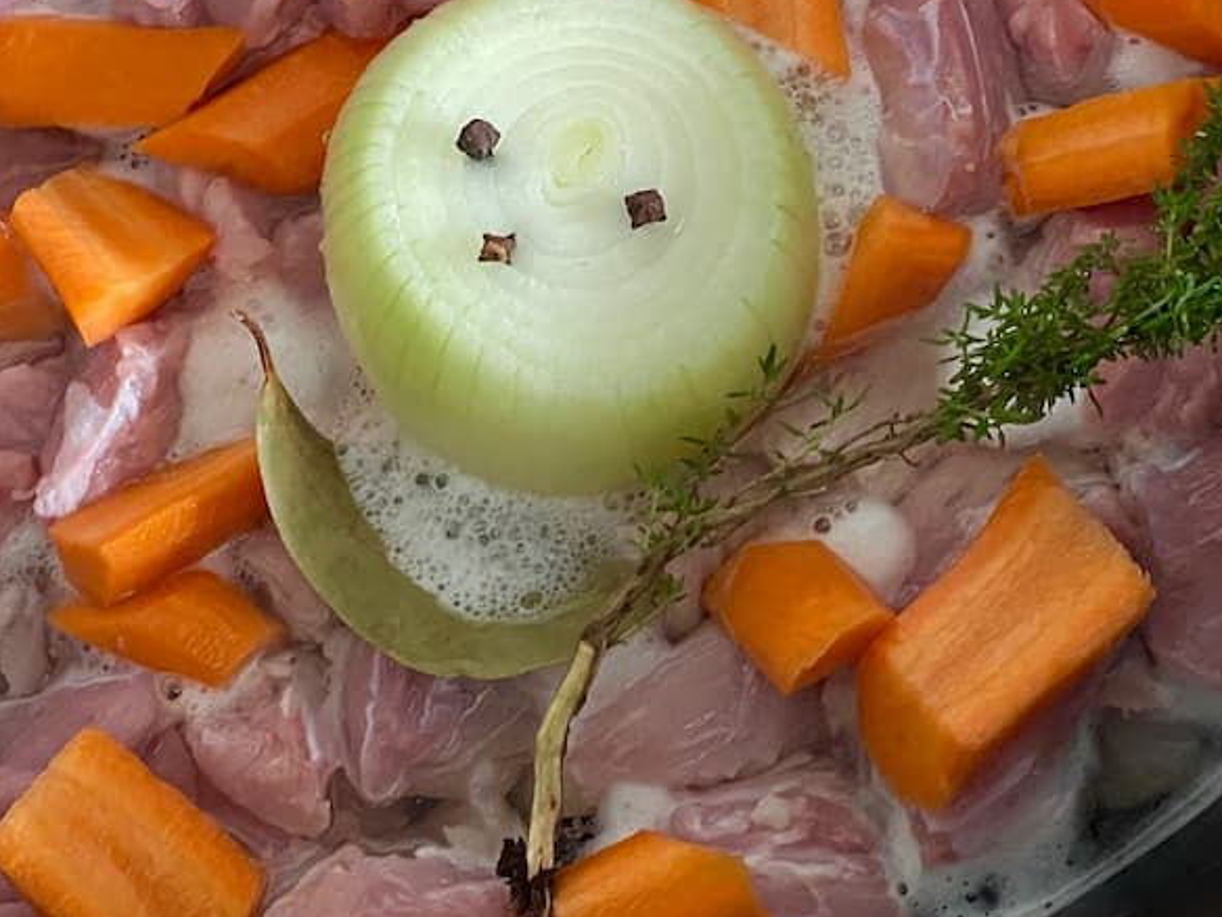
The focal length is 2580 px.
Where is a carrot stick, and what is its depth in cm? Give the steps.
Location: (997, 637)
Edges: (884, 775), (1095, 520)
Apparent size = √((1095 − 884)² + (775 − 520)²) = 331 px
Real size ≈ 4.7 cm
Distance = focal length × real size ÷ apparent size = 2580 × 4.7 ÷ 331 = 36.6 cm
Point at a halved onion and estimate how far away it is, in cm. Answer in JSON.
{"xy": [568, 227], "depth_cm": 38.2}
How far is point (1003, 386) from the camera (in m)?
0.35
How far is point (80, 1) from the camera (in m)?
0.43
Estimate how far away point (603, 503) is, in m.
0.39
